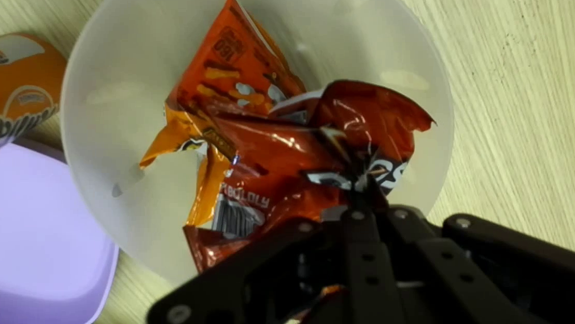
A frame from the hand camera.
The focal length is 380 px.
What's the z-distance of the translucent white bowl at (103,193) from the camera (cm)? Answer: 21.3 centimetres
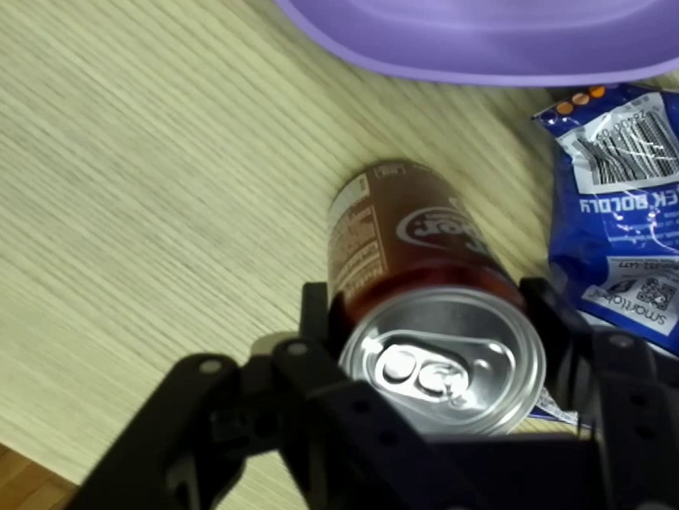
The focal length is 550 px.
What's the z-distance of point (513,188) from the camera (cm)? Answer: 23.3 centimetres
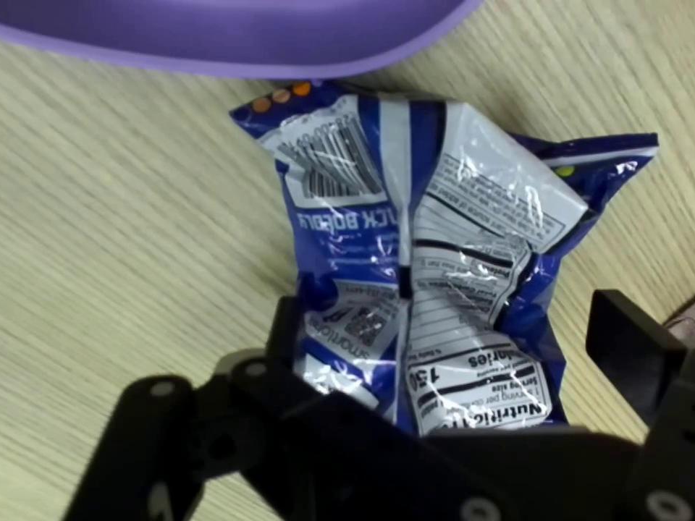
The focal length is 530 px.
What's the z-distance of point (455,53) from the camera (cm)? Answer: 17.5 centimetres
